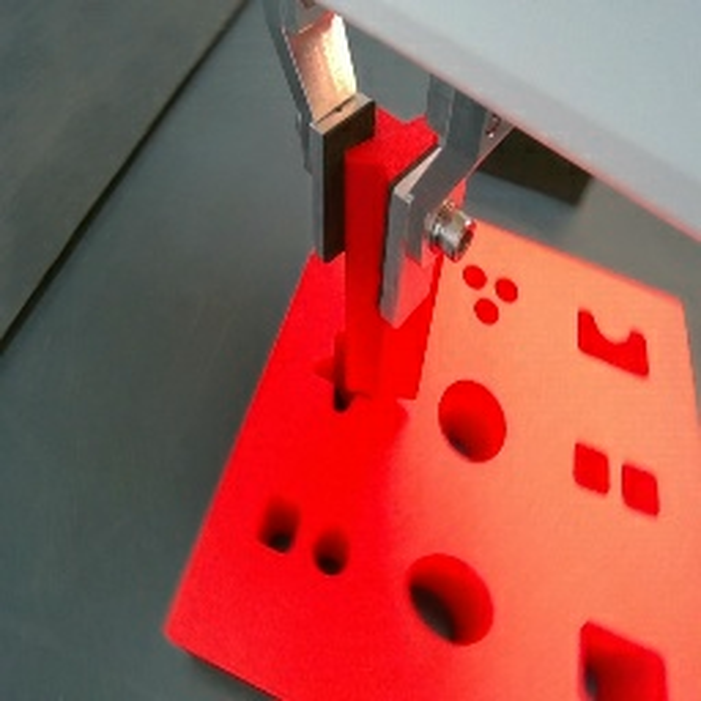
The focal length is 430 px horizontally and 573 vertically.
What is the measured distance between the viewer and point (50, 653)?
20.6 cm

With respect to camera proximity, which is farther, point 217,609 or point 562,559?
point 562,559

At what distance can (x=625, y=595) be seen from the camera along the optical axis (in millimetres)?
192

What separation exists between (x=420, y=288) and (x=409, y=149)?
0.112ft

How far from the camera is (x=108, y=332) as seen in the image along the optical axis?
0.931 ft

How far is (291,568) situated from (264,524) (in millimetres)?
25

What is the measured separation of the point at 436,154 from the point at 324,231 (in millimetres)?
45

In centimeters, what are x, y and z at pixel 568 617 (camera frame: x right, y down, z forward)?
(9.9, 8.7, 18.6)

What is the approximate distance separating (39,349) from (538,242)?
1.226 feet

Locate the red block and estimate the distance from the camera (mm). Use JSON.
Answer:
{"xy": [546, 524], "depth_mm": 203}

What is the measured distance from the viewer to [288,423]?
0.702ft

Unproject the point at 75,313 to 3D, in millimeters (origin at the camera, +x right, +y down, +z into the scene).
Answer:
(-181, -20, 288)

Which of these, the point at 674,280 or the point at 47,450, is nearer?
the point at 47,450

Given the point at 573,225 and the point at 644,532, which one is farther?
the point at 573,225

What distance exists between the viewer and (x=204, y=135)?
37.4 cm

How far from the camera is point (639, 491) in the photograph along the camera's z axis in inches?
8.71

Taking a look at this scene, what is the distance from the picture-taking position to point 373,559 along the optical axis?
0.190 metres

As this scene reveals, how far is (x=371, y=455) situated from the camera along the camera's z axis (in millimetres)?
210
